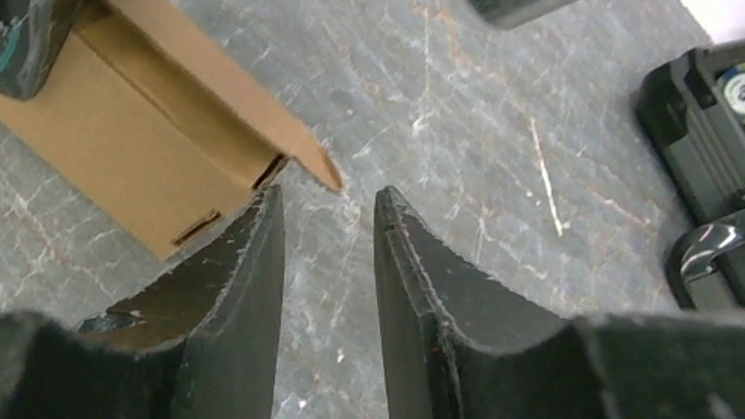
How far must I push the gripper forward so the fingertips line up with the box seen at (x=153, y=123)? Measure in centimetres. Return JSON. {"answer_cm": 2.3}
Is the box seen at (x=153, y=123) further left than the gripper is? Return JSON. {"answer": true}
